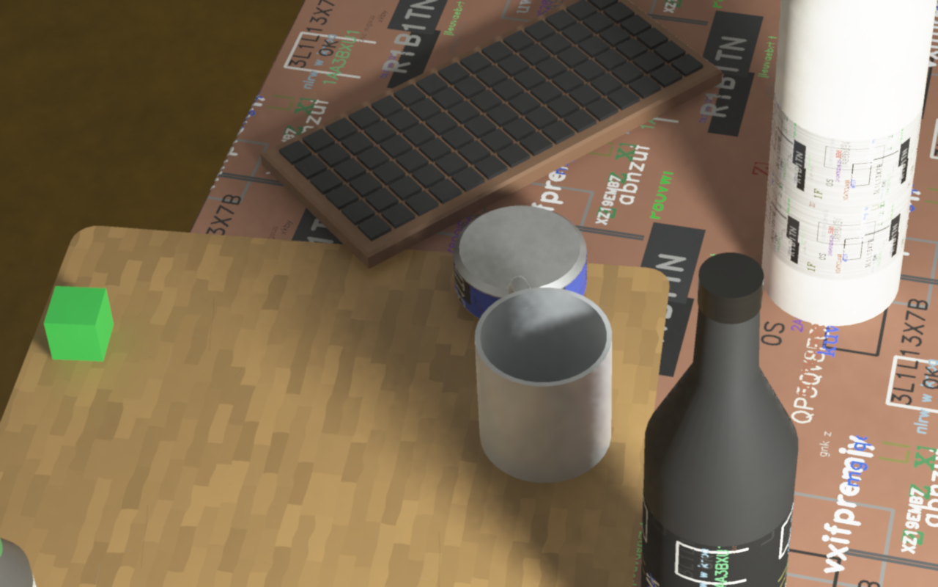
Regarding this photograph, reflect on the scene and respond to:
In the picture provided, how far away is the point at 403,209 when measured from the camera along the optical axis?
1513mm

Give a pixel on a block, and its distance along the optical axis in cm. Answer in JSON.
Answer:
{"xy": [78, 323], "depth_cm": 142.8}

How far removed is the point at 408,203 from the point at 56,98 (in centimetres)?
142.8

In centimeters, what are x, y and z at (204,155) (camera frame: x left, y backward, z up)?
(31.8, -276.6, 16.5)

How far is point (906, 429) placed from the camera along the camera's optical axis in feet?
4.541

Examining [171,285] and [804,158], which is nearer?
[804,158]

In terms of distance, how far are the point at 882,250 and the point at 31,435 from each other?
1.753ft

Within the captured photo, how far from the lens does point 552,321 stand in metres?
1.377

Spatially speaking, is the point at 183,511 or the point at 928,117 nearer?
the point at 183,511

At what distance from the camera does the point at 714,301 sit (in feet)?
3.447

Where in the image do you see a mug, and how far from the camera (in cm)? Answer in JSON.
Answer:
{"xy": [544, 413], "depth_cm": 132.2}

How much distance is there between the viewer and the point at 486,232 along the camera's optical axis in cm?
146.8

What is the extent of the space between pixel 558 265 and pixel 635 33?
0.856 ft

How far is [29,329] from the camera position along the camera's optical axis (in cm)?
257.0

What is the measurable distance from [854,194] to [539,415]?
0.765ft

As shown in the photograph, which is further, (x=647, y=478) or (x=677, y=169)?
(x=677, y=169)

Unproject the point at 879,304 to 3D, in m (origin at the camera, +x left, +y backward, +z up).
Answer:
(-0.258, -1.446, -0.007)

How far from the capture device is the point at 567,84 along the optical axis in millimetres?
1597

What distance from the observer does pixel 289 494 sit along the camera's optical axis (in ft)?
4.483
